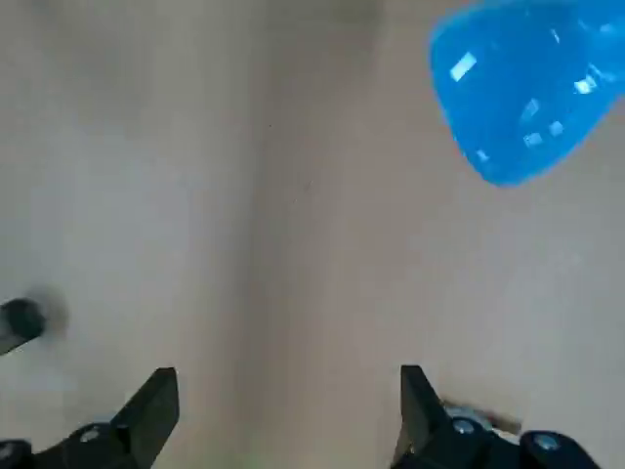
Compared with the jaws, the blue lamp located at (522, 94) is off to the right.
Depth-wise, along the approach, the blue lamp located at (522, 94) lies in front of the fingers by 5.3 cm.
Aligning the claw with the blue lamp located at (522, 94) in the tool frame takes 11.6 cm to the right and 12.3 cm up.
